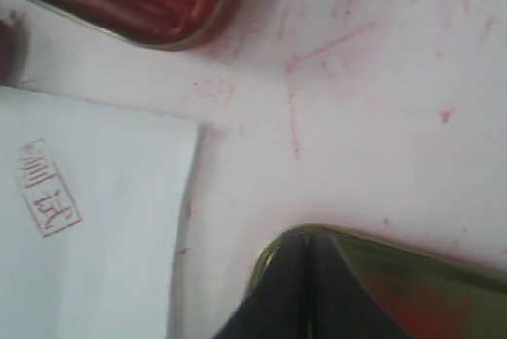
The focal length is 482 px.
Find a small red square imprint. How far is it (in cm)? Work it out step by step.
Pixel: (50, 199)
Opposite edges: (24, 146), (63, 229)
Span in the image = sqrt((63 - 24)**2 + (229 - 146)**2) = 92 px
True span ~ 3.9 cm
Distance = focal length * true span / span in the image = 482 * 3.9 / 92 = 20.4 cm
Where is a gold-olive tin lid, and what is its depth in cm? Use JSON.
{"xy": [480, 321], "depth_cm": 18.2}
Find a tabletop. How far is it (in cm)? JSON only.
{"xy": [314, 57], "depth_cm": 18.6}
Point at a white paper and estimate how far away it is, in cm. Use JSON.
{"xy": [88, 262], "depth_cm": 21.2}
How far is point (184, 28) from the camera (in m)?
0.178
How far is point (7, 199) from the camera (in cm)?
21.4
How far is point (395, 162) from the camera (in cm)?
18.7
